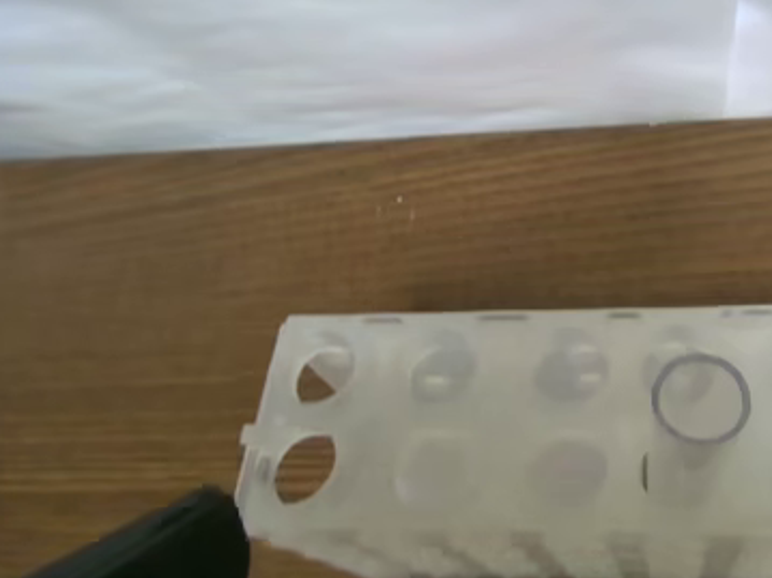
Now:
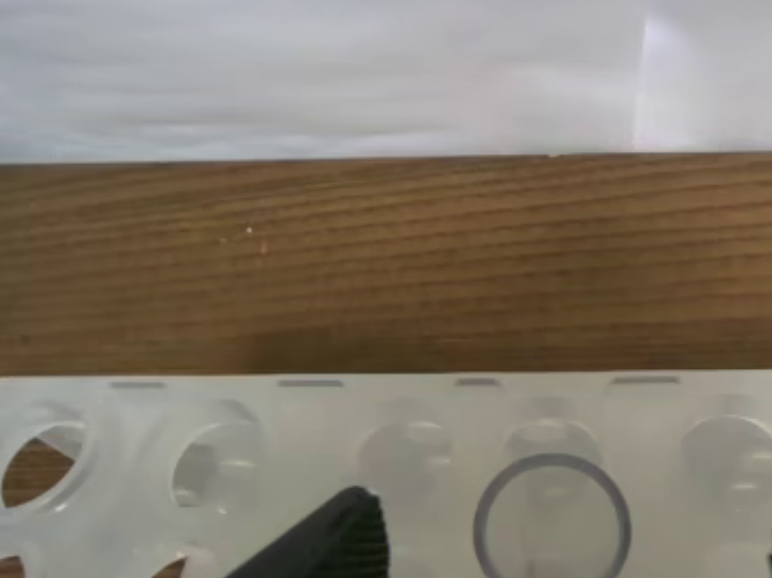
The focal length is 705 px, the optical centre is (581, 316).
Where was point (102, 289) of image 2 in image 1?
[288, 251]
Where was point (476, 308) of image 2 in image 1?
[593, 261]
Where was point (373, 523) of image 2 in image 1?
on the gripper
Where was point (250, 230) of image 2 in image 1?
[400, 199]
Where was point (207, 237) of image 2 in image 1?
[366, 206]
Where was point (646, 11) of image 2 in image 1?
out of view
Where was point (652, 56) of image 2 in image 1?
[743, 35]
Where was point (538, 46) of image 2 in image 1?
[642, 31]
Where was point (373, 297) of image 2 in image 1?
[506, 253]
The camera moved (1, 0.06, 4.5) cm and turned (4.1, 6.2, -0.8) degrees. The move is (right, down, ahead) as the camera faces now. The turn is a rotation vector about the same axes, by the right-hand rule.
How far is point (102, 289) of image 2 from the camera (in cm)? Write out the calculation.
Match in image 1: (288, 251)
Lens distortion: small
Corrected for the turn = (288, 251) rotated by (-4.1, -6.2, 0.8) degrees = (196, 295)
Disparity in x = 196 - 102 = 94 px
Pixels from centre = 196 - 581 = -385 px
Depth = (focal length * move right - pixels from centre * move ahead) / disparity = (705 * 1 - (-385) * 4.5) / 94 = (705 - (-1732.5)) / 94 = 2437.5 / 94 = 25.9 cm
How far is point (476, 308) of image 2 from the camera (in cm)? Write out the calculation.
Match in image 1: (593, 261)
Lens distortion: small
Corrected for the turn = (593, 261) rotated by (-4.1, -6.2, 0.8) degrees = (517, 311)
Disparity in x = 517 - 476 = 41 px
Pixels from centre = 517 - 581 = -64 px
Depth = (focal length * move right - pixels from centre * move ahead) / disparity = (705 * 1 - (-64) * 4.5) / 41 = (705 - (-288)) / 41 = 993 / 41 = 24.2 cm
